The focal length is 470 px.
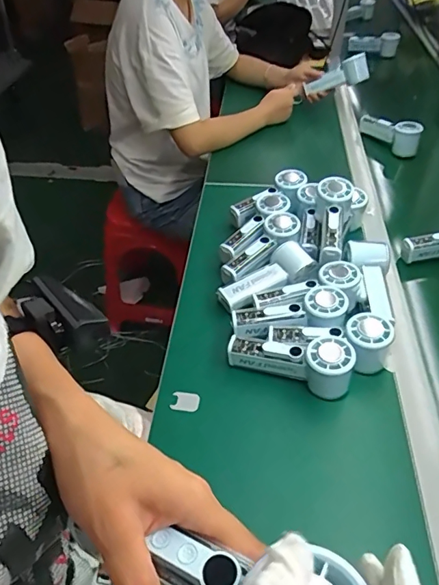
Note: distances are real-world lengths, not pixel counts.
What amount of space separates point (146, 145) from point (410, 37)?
1192 mm

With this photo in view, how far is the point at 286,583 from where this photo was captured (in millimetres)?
185

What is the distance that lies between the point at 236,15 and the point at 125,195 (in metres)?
1.034

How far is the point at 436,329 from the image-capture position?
0.891 metres

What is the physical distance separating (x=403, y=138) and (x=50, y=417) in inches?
38.98

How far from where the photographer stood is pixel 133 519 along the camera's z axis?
217mm

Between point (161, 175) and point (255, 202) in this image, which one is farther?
point (161, 175)

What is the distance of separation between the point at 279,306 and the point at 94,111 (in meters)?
2.273

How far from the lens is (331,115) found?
3.734 feet

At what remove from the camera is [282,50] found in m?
1.405

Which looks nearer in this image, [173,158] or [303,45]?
[173,158]

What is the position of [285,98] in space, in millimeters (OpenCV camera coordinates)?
(157, -460, 1112)

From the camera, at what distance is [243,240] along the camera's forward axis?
747mm

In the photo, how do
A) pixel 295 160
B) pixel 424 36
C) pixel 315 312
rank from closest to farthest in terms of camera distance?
pixel 315 312
pixel 295 160
pixel 424 36

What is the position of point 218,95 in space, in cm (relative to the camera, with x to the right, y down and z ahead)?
(-0.3, -54.4, 129.3)

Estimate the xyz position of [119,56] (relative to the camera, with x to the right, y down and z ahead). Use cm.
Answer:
(-21.0, -49.6, 98.4)

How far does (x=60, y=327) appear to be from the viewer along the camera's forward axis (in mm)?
324

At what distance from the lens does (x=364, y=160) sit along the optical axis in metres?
1.329

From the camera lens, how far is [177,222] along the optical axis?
1.238m

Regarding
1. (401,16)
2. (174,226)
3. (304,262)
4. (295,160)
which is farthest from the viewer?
(401,16)

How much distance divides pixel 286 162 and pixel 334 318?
23.11 inches

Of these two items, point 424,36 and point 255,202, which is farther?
point 424,36

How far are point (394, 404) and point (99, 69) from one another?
2.436 meters
